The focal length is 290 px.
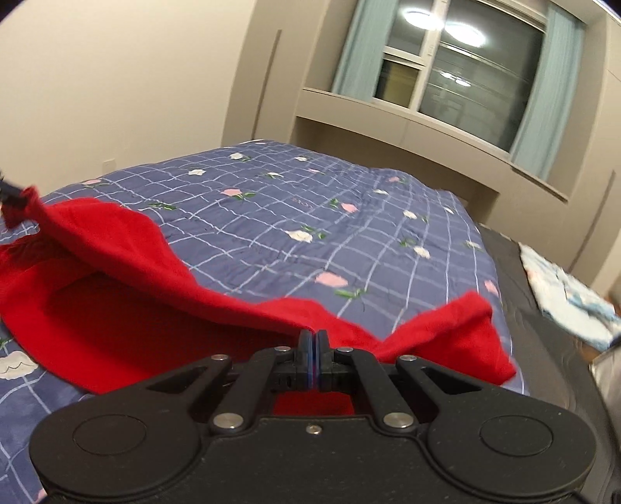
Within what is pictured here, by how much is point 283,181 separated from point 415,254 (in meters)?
0.422

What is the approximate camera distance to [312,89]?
1580 millimetres

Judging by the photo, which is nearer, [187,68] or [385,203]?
[385,203]

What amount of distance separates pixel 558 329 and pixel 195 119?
2.065 meters

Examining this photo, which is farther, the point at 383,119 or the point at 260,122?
the point at 260,122

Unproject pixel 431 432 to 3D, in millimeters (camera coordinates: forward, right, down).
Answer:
(50, 24, 35)

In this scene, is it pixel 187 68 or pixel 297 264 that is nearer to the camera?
pixel 297 264

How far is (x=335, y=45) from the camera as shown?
5.425ft

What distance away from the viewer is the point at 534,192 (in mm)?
1332

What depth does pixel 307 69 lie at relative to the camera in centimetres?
151.6

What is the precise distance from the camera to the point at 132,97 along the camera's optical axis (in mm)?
1068

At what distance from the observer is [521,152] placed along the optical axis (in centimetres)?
158.6

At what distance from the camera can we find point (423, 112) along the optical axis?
201.0 cm

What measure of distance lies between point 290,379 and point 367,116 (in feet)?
5.730

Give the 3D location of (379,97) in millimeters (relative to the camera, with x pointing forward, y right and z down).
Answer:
(2000, 511, -1360)

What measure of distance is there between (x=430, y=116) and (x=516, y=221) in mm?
1142

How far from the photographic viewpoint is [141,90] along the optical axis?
1098 mm
